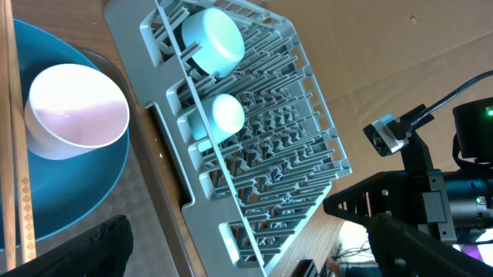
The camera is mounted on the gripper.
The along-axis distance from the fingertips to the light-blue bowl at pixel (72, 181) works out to 13.8 centimetres.
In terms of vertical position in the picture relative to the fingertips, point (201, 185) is further up.
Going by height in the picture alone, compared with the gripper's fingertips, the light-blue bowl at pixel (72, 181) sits higher.
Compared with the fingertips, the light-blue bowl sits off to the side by 18.0 centimetres left.
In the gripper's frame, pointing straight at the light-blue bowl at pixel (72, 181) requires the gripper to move down.
